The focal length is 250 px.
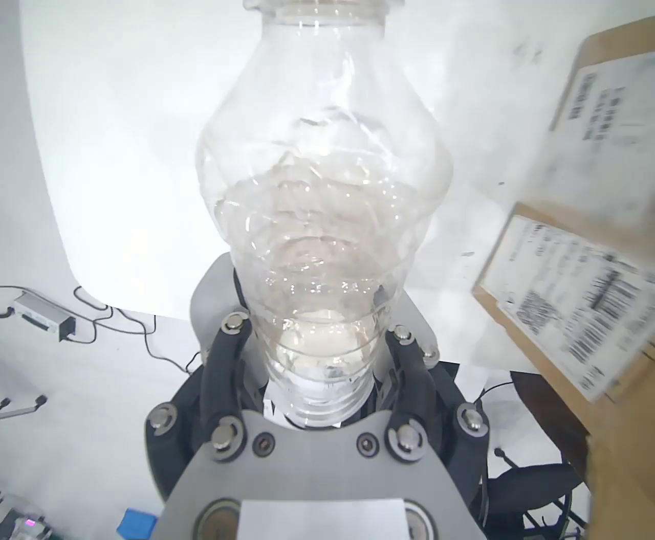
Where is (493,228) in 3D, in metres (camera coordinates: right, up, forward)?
(0.169, 0.041, 0.230)

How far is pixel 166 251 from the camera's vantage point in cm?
25.5

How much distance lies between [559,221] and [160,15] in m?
0.334

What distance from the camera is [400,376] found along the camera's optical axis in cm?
8.1

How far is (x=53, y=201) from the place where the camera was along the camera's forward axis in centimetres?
23.4

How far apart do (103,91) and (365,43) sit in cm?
21.5

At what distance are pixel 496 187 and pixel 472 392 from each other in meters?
0.769

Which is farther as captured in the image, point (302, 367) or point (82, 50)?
point (82, 50)

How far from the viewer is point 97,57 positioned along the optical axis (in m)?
0.173

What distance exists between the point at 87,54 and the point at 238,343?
0.270m

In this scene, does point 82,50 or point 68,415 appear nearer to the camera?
point 82,50

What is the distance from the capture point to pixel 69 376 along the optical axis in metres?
1.274

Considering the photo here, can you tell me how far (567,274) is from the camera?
158 mm

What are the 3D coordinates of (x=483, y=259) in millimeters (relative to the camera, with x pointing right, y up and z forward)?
(170, 13, 246)

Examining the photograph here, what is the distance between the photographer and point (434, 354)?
3.66 inches

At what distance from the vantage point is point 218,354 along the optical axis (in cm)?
8.4

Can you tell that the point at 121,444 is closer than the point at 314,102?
No
